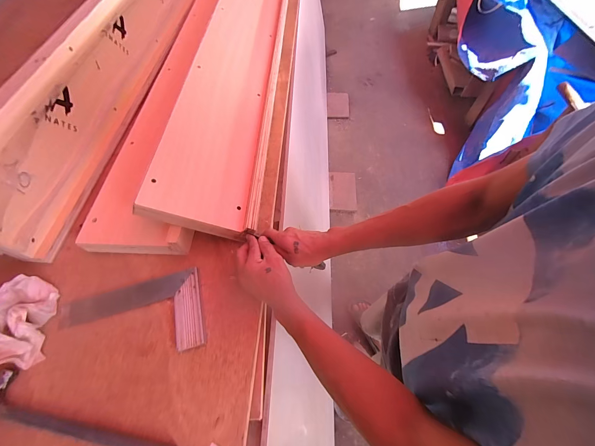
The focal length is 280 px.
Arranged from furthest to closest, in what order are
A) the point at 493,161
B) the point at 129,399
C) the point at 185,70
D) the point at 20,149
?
the point at 493,161 → the point at 185,70 → the point at 20,149 → the point at 129,399

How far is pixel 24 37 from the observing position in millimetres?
1076

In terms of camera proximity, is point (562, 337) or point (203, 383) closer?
point (562, 337)

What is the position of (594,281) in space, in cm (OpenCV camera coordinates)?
(17.8, 3.5, 16.5)

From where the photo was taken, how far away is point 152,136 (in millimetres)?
693

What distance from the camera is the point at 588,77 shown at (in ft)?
4.50

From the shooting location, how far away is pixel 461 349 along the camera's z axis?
0.27 m

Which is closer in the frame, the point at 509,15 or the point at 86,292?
the point at 86,292

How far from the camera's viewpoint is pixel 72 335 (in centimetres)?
46.9

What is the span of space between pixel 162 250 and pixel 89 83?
17.74 inches

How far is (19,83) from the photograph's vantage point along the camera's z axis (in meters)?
0.51

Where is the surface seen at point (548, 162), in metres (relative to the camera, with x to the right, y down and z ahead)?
(0.248, -0.060, 0.274)

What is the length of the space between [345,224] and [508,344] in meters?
1.35

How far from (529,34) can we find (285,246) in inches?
70.71

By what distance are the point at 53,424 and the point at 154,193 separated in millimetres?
366

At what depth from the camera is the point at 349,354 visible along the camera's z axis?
1.168 feet

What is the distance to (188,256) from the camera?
0.53 meters

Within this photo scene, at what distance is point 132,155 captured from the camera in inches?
25.17

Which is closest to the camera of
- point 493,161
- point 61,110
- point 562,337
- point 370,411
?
point 562,337

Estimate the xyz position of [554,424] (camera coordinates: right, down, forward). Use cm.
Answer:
(14.4, 11.3, 15.4)

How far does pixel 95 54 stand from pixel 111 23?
118 millimetres

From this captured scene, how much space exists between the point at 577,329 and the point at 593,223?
74mm

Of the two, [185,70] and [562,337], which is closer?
[562,337]
